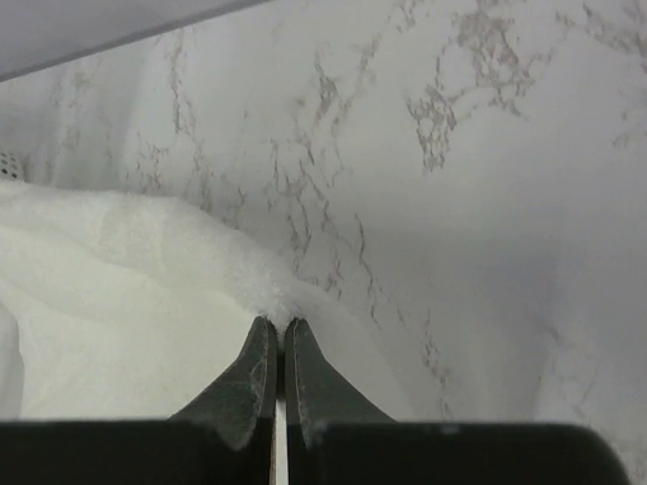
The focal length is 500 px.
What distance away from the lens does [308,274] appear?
304 millimetres

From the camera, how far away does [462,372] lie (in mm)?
242

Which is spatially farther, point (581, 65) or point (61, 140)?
point (61, 140)

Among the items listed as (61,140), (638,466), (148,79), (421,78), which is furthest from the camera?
(61,140)

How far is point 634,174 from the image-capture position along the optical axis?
22.4cm

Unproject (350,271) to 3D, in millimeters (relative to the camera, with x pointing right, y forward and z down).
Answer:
(15, 289, 17)

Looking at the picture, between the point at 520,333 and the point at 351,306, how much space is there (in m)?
0.090

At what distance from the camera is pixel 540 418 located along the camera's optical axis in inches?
8.65

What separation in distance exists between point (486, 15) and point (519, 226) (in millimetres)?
122

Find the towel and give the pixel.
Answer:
(116, 300)

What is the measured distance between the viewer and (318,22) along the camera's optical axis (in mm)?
349

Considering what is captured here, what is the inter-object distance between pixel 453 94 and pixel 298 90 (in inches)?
4.41

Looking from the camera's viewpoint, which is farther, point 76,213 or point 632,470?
point 76,213

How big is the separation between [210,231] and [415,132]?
131 millimetres

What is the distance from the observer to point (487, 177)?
0.259 metres

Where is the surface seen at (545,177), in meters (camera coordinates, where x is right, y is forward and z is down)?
(0.105, 0.243, -0.031)

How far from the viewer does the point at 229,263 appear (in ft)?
0.737

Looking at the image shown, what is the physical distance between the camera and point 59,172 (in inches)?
19.95
